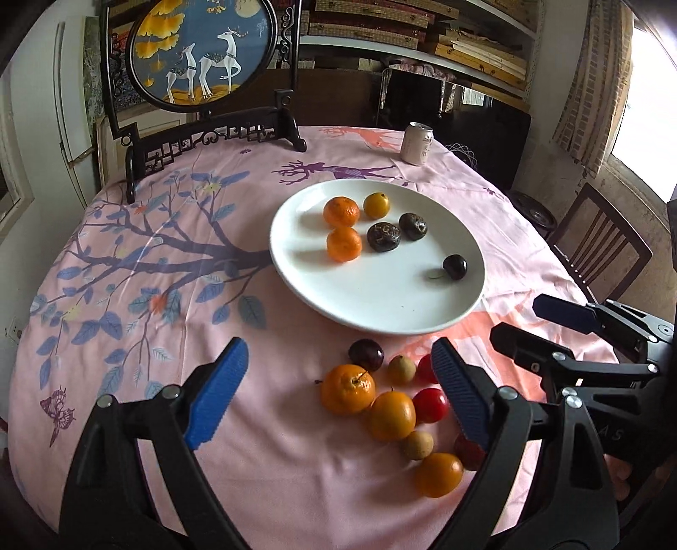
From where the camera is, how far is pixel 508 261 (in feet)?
1.080

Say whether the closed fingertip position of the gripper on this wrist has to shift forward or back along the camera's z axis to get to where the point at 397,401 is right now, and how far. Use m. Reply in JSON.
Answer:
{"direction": "forward", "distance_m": 0.039}

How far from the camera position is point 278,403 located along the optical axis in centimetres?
18.4

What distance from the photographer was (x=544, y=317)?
14.6 centimetres

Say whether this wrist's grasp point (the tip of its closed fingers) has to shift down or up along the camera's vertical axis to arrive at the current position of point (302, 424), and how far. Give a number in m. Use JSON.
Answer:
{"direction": "down", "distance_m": 0.087}

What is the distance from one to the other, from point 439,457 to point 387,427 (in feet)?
0.158

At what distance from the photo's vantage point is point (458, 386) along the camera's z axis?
8.3cm

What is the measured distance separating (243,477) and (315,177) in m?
0.423

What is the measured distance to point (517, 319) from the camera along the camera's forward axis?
262mm

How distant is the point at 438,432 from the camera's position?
0.174 meters

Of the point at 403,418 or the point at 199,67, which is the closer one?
the point at 403,418

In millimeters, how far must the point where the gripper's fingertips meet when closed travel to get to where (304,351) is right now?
101

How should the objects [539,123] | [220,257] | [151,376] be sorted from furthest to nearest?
[539,123] → [220,257] → [151,376]

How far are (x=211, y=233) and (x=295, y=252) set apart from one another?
0.126 metres

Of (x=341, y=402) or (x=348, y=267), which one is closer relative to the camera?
(x=341, y=402)

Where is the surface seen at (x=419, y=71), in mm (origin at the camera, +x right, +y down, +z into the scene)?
(415, -1002, 995)

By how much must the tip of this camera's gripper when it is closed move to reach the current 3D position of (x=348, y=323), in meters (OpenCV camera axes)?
(0.009, 0.010, 0.076)

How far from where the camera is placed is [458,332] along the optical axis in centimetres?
24.8

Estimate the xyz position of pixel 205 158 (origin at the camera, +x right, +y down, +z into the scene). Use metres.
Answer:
(-0.279, -0.230, 0.461)

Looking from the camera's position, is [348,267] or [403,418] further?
[348,267]

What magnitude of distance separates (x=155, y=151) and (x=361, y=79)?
0.976 metres

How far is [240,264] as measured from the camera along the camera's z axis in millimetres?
279

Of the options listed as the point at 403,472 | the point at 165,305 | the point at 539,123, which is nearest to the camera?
the point at 403,472

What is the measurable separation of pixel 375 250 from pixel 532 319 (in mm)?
228

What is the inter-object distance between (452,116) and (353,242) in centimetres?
123.0

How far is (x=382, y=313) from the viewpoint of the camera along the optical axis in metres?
0.249

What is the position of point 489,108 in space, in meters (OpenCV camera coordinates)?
(0.819, -0.865, 1.039)
